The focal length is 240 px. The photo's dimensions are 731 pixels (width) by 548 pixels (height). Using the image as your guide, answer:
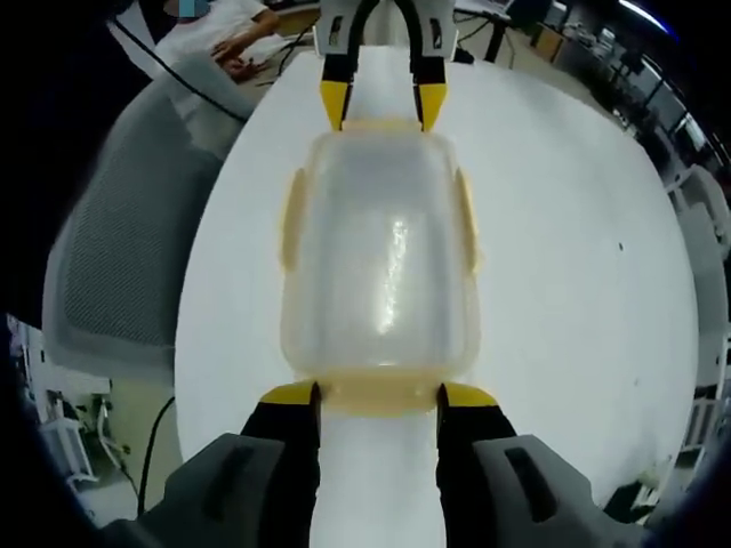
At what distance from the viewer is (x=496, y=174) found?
0.796 feet

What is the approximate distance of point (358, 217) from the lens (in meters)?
0.19

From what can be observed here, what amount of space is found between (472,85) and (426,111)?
31.0 cm

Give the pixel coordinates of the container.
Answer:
(383,251)

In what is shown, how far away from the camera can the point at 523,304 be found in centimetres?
20.0

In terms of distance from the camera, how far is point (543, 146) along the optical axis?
265 mm

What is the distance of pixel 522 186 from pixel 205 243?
37.6 centimetres

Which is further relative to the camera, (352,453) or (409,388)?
(352,453)

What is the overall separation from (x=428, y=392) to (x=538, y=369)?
0.15 meters

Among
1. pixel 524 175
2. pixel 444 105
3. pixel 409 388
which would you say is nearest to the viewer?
pixel 409 388

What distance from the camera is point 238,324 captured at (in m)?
0.20

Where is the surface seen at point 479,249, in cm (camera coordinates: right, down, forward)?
(9.9, -2.7, 21.5)

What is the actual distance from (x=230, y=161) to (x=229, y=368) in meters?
0.26

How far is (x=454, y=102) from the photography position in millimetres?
286

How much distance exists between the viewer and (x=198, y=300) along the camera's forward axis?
0.20m

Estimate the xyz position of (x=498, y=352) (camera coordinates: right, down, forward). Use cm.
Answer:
(11.0, 6.6, 18.8)

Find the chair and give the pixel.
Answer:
(126, 263)

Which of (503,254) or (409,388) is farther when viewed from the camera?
(503,254)

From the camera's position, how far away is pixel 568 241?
219 mm
